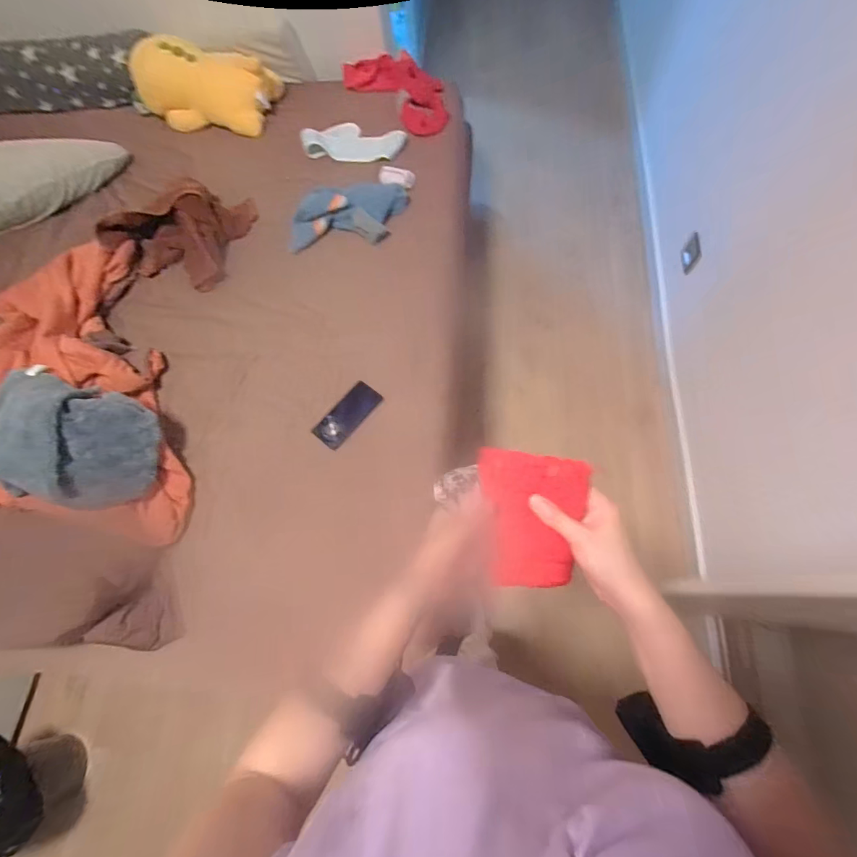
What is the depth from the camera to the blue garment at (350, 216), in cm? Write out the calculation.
Edges: (292, 219), (407, 205)
Real size across the view ≈ 31.1 cm
Size in pixels = √((407 − 292)² + (219 − 205)²) = 116 px
Focal length ≈ 420 px
Depth = focal length × real size / size in pixels = 420 × 31.1 / 116 = 112.6 cm
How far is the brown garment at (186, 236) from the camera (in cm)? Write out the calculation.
Edges: (95, 225), (225, 267)
Real size across the view ≈ 36.7 cm
Size in pixels = √((225 − 95)² + (267 − 225)²) = 137 px
Depth = focal length × real size / size in pixels = 420 × 36.7 / 137 = 112.5 cm
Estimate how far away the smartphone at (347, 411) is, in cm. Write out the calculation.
Edges: (373, 388), (321, 442)
Real size across the view ≈ 17.0 cm
Size in pixels = √((373 − 321)² + (442 − 388)²) = 75 px
Depth = focal length × real size / size in pixels = 420 × 17.0 / 75 = 95.2 cm
